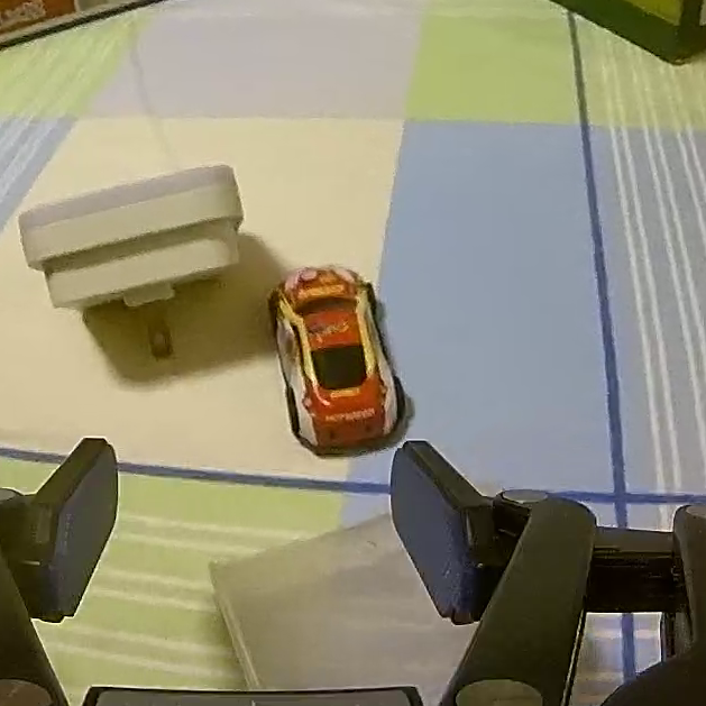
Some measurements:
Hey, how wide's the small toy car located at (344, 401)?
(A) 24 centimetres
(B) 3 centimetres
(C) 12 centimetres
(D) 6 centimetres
B
